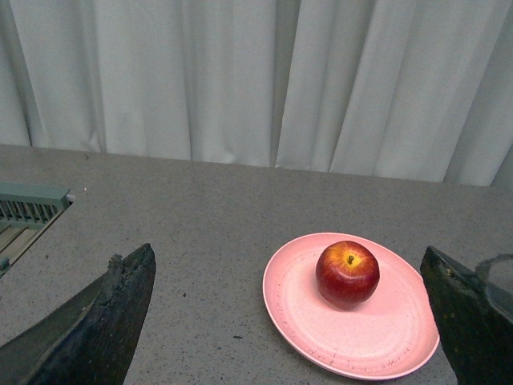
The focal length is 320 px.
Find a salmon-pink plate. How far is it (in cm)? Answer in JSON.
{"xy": [381, 340], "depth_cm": 38.6}
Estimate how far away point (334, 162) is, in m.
0.73
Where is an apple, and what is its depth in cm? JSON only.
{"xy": [348, 268], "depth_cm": 39.4}
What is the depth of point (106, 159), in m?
0.74
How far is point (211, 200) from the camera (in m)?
0.63
